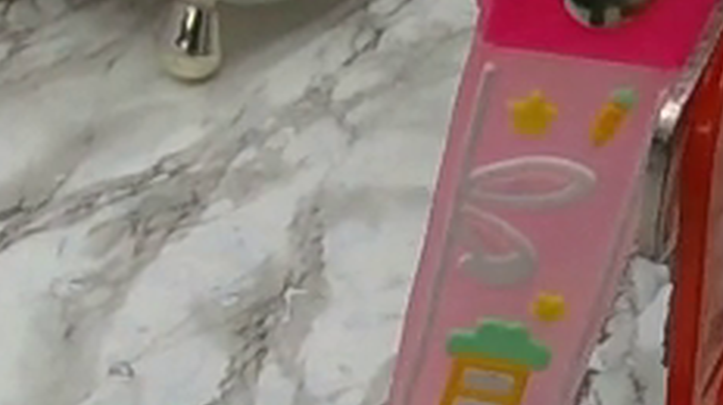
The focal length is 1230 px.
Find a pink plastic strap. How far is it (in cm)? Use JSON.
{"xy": [534, 222], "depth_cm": 11.2}
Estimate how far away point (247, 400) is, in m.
0.339
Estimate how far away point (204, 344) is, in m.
0.358
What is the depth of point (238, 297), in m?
0.371
